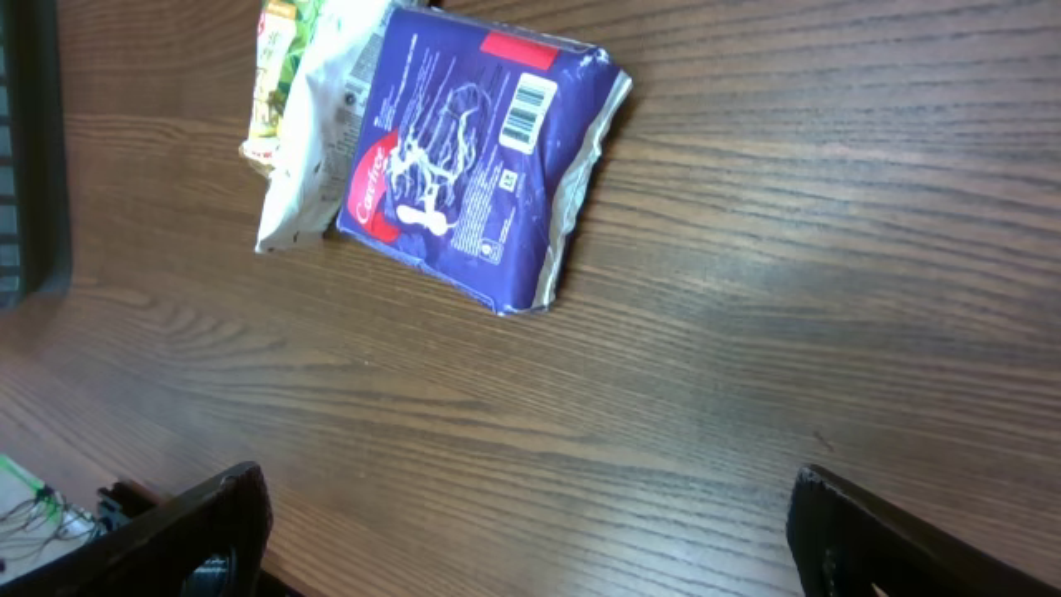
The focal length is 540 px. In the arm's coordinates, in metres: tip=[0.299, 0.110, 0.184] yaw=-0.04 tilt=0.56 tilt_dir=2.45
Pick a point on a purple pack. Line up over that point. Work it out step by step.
Purple pack: at (494, 98)
Spot straight below the gripper: (700, 332)
Offset right in the picture ≈ -0.086 m
Offset up in the picture ≈ 0.109 m
Picture right, in the arm's axes = (cos(yaw), sin(yaw)) = (cos(-0.04), sin(-0.04)) = (0.999, -0.040)
Picture up, in the arm's axes = (-sin(yaw), cos(yaw)) = (0.040, 0.999)
Move = offset right × picture right + offset up × picture up = -0.086 × (0.999, -0.040) + 0.109 × (0.040, 0.999) = (-0.082, 0.112) m
Goal = tip + move = (0.299, 0.110) + (-0.082, 0.112) = (0.217, 0.222) m
Distance to move = √((-0.082)² + 0.112²) = 0.139 m
Lined up to begin with (within 0.02 m)? 0.139 ≥ 0.02, so no
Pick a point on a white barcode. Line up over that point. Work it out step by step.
White barcode: at (536, 90)
Spot straight below the gripper: (700, 332)
Offset right in the picture ≈ -0.066 m
Offset up in the picture ≈ 0.110 m
Picture right, in the arm's axes = (cos(yaw), sin(yaw)) = (cos(-0.04), sin(-0.04)) = (0.999, -0.040)
Picture up, in the arm's axes = (-sin(yaw), cos(yaw)) = (0.040, 0.999)
Move = offset right × picture right + offset up × picture up = -0.066 × (0.999, -0.040) + 0.110 × (0.040, 0.999) = (-0.062, 0.113) m
Goal = tip + move = (0.299, 0.110) + (-0.062, 0.113) = (0.237, 0.223) m
Distance to move = √((-0.062)² + 0.113²) = 0.129 m
Lined up to begin with (within 0.02 m)? 0.129 ≥ 0.02, so no
